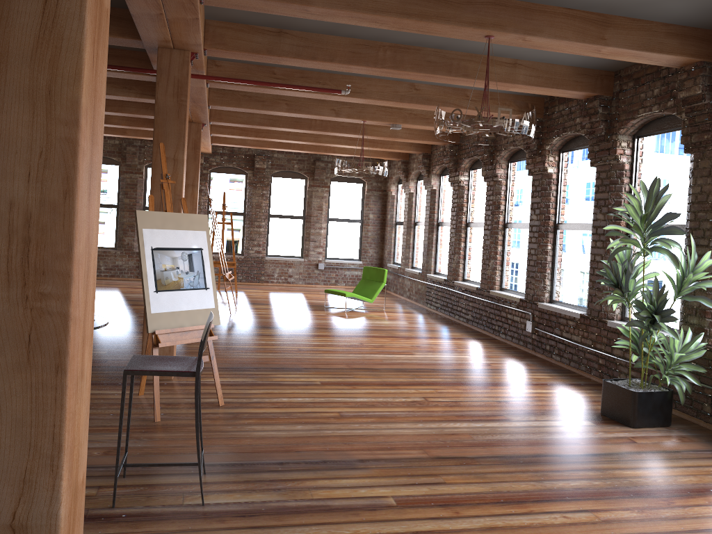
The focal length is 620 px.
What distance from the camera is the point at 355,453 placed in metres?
4.17

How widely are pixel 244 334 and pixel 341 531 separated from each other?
5416 mm

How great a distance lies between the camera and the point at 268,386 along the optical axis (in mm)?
5737

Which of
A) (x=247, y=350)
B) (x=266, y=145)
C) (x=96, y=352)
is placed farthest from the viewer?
(x=266, y=145)

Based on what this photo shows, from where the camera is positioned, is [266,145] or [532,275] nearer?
[532,275]

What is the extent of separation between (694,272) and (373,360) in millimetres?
3529

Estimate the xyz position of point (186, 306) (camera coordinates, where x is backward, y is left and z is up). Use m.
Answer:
(-4.95, 1.36, -0.55)

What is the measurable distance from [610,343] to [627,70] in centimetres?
289

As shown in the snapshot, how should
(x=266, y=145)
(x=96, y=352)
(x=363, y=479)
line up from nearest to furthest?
(x=363, y=479) < (x=96, y=352) < (x=266, y=145)

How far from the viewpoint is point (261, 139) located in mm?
11865

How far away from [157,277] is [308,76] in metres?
3.61

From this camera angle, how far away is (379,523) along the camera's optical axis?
320cm

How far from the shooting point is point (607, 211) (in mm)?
6765

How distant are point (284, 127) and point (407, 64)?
4464mm

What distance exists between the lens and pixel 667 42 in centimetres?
516

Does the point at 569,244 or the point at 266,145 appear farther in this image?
the point at 266,145

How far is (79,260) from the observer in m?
1.51

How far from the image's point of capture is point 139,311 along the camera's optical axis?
976 cm

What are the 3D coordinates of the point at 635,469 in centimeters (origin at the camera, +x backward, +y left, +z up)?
(-418, -190, -157)

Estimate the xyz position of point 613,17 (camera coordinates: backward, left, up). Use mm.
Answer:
(-5042, -2109, 1813)

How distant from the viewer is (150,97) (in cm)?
844

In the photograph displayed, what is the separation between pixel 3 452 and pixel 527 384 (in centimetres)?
571

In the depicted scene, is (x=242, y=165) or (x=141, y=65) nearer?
(x=141, y=65)
